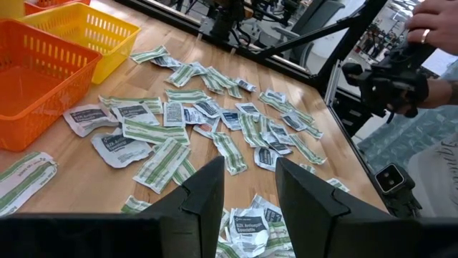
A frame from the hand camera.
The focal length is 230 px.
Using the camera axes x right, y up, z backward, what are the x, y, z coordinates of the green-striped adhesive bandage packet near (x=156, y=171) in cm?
[-8.8, -4.8, -27.3]
